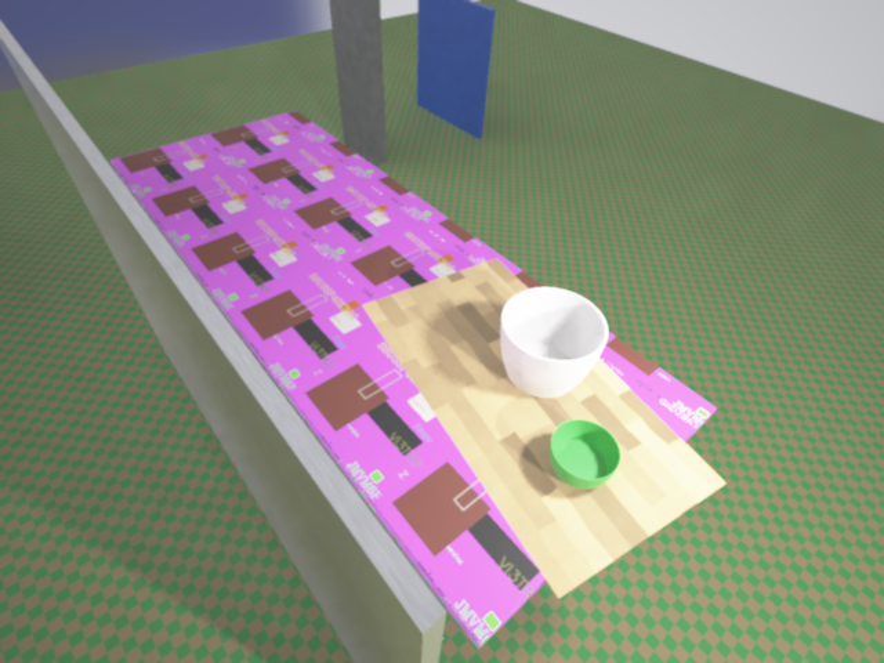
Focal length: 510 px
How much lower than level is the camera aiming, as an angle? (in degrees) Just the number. 46
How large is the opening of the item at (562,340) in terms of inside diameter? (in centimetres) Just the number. 18.1
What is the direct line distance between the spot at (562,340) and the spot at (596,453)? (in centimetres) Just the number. 25.0
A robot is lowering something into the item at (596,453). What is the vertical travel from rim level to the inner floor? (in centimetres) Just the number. 4.8
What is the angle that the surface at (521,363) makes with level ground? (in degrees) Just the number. 84
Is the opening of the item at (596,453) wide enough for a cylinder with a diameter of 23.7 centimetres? No.
